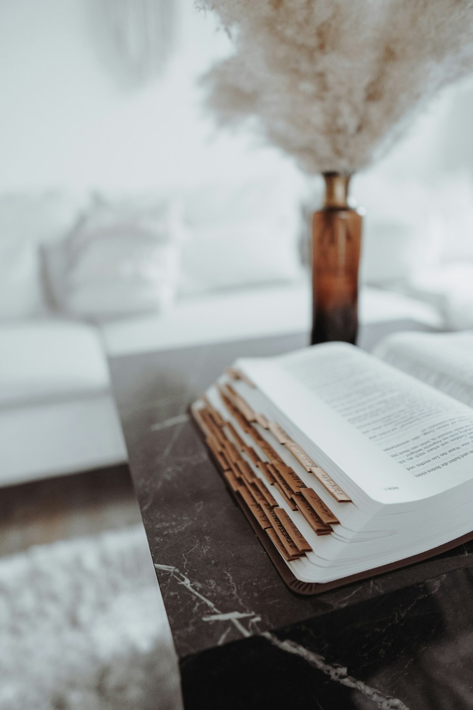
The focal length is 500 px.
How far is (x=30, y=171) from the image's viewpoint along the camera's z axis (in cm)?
218

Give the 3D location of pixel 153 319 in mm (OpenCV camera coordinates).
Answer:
(-288, -122, 1741)

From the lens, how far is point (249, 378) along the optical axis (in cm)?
74

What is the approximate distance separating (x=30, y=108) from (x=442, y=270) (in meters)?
1.86

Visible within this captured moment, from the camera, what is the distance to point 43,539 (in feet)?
4.28

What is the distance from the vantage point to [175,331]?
158 centimetres

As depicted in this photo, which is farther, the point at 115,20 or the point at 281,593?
the point at 115,20

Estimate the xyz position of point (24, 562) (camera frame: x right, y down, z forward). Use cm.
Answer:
(-51, 50, 121)

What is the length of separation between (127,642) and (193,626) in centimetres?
67

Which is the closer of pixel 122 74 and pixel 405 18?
pixel 405 18

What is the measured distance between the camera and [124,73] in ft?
7.16

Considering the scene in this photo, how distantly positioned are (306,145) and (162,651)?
961mm

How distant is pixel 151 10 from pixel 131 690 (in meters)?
2.38

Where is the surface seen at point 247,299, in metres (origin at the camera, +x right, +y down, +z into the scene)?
(0.04, -0.21, 1.88)

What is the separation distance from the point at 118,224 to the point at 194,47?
3.39 feet

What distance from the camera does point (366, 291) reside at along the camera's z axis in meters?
1.92

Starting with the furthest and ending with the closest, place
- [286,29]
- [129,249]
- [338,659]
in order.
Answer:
[129,249], [286,29], [338,659]

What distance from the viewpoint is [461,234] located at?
2.22m

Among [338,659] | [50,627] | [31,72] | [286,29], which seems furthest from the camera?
[31,72]

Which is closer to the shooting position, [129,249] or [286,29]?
[286,29]

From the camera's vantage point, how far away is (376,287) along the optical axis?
2062 mm

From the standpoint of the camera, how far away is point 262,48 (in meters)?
0.72

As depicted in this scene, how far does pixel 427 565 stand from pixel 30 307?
1656mm
